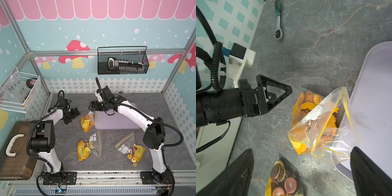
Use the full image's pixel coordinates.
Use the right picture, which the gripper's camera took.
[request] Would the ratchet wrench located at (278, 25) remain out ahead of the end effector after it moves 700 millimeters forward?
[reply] no
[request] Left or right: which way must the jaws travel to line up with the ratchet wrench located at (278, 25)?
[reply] left
